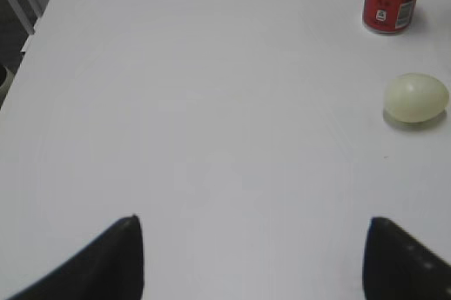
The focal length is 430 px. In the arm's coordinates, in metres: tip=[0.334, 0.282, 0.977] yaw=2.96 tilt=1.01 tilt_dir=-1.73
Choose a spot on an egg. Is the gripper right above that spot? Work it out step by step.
Egg: pixel (417, 96)
Where the gripper would land: below the picture
Offset right in the picture ~ 0.145 m
Offset up in the picture ~ 0.216 m
Picture right, in the arm's axes = (cos(yaw), sin(yaw)) = (cos(2.96), sin(2.96)) = (-0.984, 0.181)
Picture up, in the arm's axes = (-sin(yaw), cos(yaw)) = (-0.181, -0.984)
Move = offset right * picture right + offset up * picture up = 0.145 * (-0.984, 0.181) + 0.216 * (-0.181, -0.984) = (-0.182, -0.186) m
New position = tip + move = (0.334, 0.282) + (-0.182, -0.186) = (0.152, 0.096) m
Length of the move = sqrt((-0.182)**2 + (-0.186)**2) = 0.260 m
Lined up (within 0.02 m)? 0.260 >= 0.02, so no
